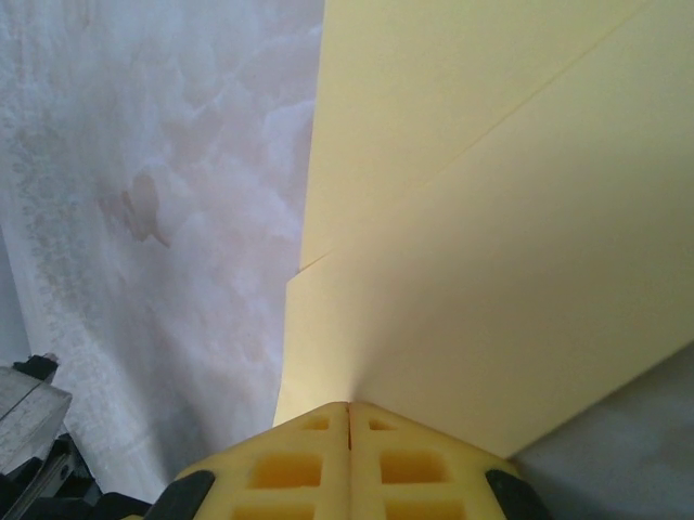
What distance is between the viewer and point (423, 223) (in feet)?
0.23

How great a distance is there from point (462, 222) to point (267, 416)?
87 mm

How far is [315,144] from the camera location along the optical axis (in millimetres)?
84

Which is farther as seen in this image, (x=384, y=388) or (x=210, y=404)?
(x=210, y=404)

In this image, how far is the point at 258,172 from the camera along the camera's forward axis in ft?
0.33

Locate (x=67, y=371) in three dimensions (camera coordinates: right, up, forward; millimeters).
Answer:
(-258, -98, 390)

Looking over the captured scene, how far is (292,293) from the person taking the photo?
3.94 inches

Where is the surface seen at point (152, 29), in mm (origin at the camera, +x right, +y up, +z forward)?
(-57, 69, 124)

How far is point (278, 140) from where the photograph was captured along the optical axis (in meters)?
0.09

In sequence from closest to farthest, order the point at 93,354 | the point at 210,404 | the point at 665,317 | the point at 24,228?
the point at 665,317 < the point at 210,404 < the point at 93,354 < the point at 24,228

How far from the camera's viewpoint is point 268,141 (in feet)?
0.31

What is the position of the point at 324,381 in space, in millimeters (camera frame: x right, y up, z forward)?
(-5, -27, 98)

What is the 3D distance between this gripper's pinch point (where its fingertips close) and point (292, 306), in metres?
0.03

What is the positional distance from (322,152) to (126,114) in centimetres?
10.7

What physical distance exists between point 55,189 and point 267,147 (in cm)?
23.7

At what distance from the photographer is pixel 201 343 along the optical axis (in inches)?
5.75

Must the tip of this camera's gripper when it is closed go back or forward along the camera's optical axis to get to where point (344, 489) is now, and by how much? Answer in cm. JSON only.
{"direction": "back", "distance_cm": 3.4}

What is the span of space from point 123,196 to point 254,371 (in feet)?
0.33

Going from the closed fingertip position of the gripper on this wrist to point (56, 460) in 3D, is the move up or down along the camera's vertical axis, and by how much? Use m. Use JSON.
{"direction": "down", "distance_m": 0.049}

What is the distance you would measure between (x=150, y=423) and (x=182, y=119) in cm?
16.5

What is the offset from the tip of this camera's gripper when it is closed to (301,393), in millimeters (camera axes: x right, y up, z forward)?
(-12, 3, 13)

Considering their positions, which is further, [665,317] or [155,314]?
[155,314]

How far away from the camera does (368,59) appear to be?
0.230 ft

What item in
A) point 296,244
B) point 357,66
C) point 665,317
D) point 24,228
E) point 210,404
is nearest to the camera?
point 665,317

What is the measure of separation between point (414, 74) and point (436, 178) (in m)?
0.02

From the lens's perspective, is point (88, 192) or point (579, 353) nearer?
point (579, 353)

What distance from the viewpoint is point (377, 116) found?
71 mm
